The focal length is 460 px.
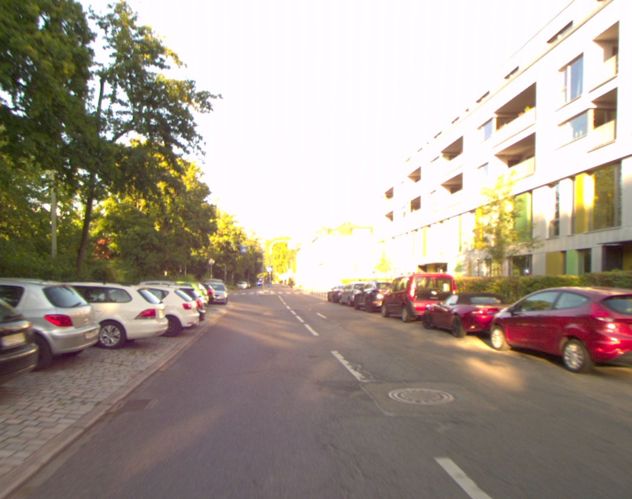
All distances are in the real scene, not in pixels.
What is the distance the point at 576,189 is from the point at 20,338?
2634cm

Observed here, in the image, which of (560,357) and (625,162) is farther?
(625,162)

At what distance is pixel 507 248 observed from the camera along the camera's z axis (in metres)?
26.2

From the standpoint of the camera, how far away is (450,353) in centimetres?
1083

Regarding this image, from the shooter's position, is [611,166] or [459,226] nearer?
[611,166]

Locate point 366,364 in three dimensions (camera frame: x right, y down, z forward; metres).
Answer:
(0.92, 2.26, 9.03)

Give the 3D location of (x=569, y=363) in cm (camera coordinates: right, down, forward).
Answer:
(421, 196, 826)

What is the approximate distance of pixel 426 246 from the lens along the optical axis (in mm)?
45891

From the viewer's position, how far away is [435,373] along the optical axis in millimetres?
8263

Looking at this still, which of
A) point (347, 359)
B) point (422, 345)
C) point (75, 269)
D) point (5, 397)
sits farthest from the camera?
point (75, 269)

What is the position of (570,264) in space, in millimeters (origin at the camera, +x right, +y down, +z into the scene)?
(12569, 928, 25132)

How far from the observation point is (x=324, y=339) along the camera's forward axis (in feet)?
42.5

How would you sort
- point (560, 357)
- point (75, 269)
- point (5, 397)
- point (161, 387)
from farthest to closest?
point (75, 269) → point (560, 357) → point (161, 387) → point (5, 397)

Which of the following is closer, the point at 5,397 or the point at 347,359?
the point at 5,397

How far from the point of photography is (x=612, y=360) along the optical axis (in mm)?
7666

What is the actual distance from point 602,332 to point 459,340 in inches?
203

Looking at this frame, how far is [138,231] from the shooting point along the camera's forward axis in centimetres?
2892

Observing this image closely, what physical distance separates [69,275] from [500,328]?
13261 millimetres

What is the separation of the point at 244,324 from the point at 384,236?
36613mm

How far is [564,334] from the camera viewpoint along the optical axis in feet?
27.6

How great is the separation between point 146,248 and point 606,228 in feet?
87.6

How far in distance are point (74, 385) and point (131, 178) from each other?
9.81 metres

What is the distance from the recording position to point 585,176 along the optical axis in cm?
2443
